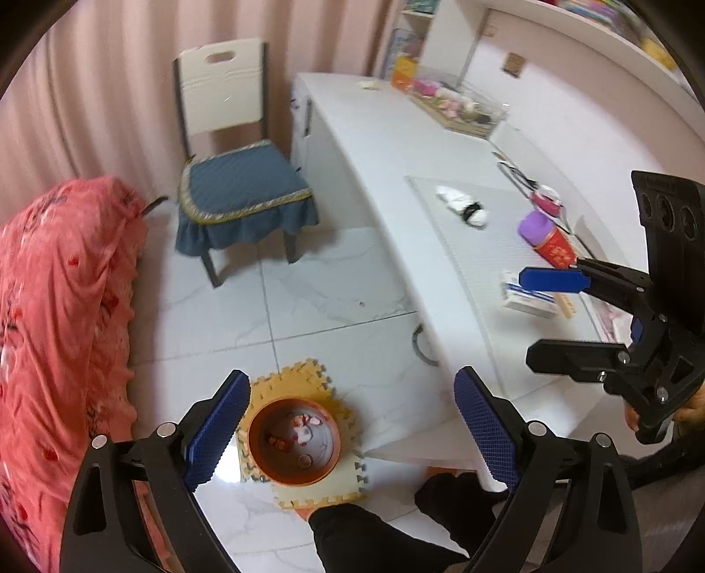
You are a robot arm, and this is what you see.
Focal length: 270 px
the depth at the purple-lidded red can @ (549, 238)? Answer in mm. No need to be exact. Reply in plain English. The camera's distance to the purple-lidded red can @ (549, 238) comes out to 385 millimeters.
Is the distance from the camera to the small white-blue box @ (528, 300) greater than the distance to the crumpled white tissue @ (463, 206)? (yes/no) No
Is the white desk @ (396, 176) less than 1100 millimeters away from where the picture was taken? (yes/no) Yes
